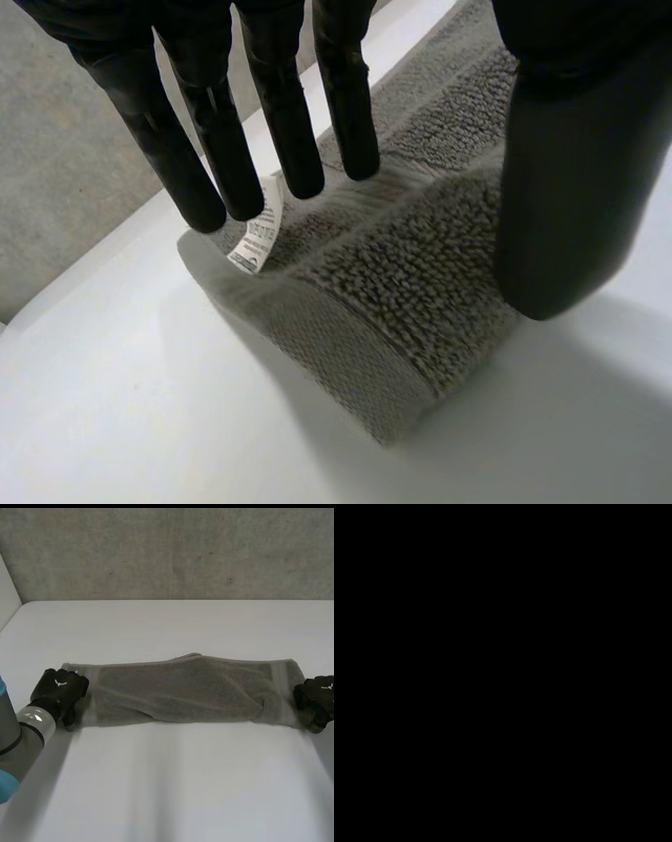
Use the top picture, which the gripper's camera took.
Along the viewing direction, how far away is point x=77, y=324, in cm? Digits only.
35.3
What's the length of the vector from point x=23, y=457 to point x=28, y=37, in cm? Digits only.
50.0
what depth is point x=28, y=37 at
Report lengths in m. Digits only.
0.495
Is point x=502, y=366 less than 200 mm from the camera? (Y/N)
Y
